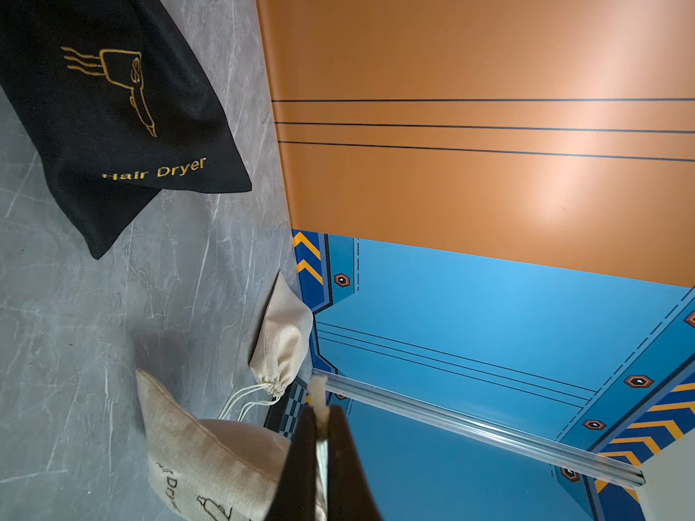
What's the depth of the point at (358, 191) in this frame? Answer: From where the picture was taken, the point at (358, 191) is about 24.3 in away.
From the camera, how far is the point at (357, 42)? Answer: The estimated depth of the point at (357, 42) from the camera is 18.2 in.
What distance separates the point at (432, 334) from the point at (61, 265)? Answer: The direct distance between the point at (432, 334) and the point at (61, 265) works out to 30.1 in.
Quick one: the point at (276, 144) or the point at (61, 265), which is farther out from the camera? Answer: Of the point at (61, 265) and the point at (276, 144), the one sitting further away is the point at (276, 144).
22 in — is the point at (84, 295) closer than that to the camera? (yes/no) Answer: yes
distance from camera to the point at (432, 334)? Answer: The point at (432, 334) lies at roughly 31.7 in from the camera.
